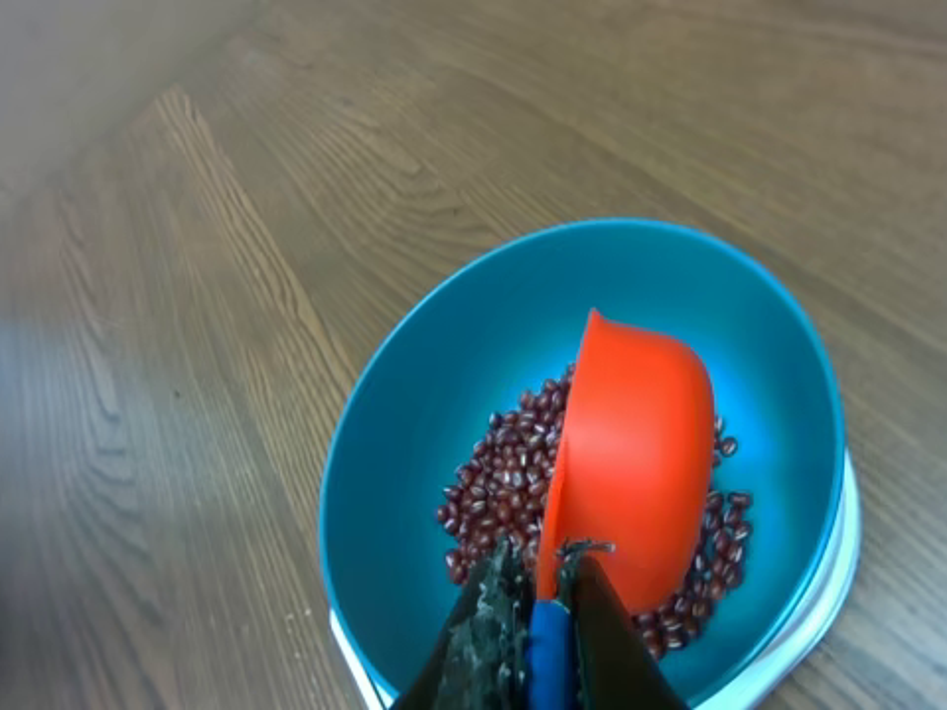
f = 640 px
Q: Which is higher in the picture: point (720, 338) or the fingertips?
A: point (720, 338)
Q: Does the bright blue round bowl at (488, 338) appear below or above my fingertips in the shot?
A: above
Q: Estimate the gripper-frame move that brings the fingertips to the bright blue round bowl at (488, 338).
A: 3.0 cm left, 3.3 cm down, 17.1 cm forward
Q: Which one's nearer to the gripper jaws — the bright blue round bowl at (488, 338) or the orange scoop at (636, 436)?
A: orange scoop
